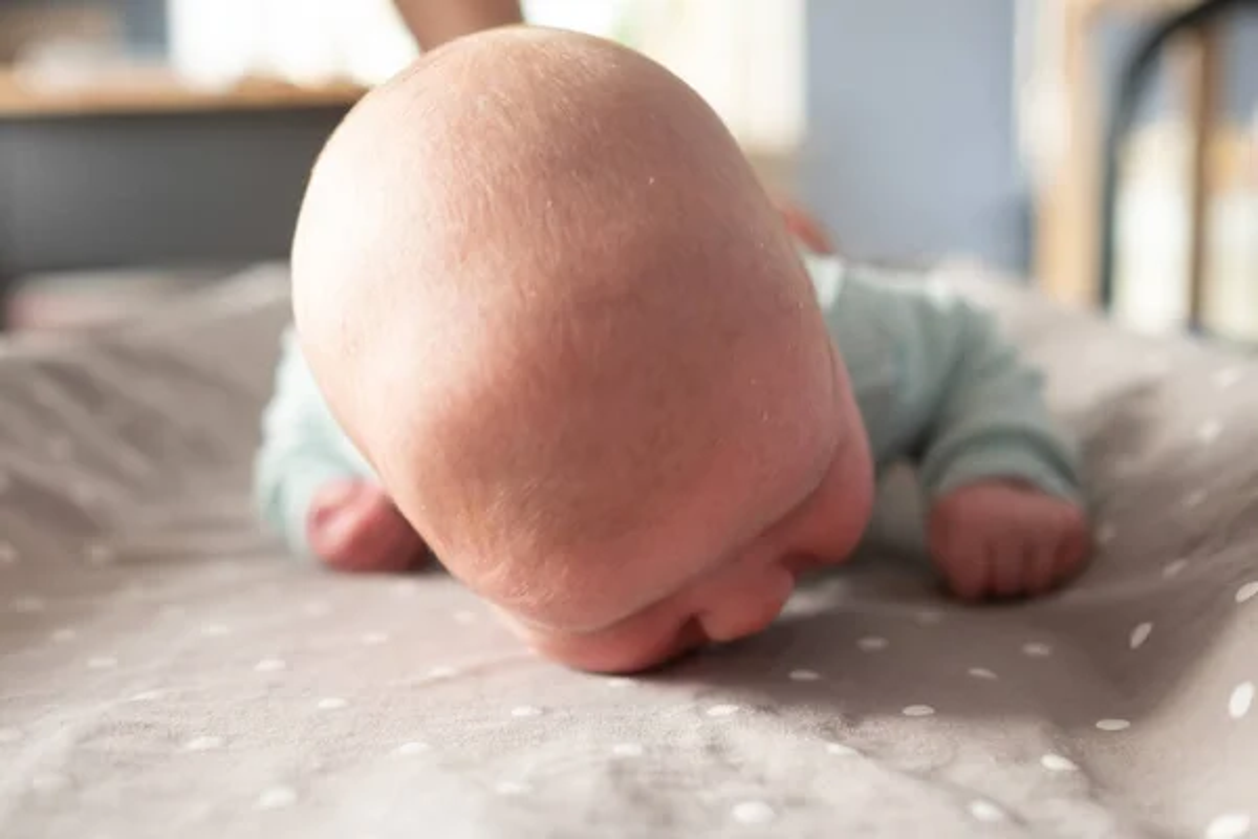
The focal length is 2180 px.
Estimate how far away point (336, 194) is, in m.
0.49
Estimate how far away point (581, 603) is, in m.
0.48
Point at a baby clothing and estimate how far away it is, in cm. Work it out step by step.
Position in the image: (883, 355)
Edge pixels: (261, 449), (1040, 380)
Size in the image = sqrt((1040 - 261)^2 + (449 - 380)^2) = 782 px
True size ≈ 22.9 cm
Distance = focal length * true size / size in the image = 2180 * 22.9 / 782 = 63.8 cm
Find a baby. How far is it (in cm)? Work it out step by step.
Position in the image: (623, 368)
Edge pixels: (296, 248), (1082, 538)
Size in the image = sqrt((1082 - 296)^2 + (538 - 248)^2) = 838 px
True size ≈ 18.4 cm
Distance = focal length * true size / size in the image = 2180 * 18.4 / 838 = 47.9 cm
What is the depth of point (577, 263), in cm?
46.2
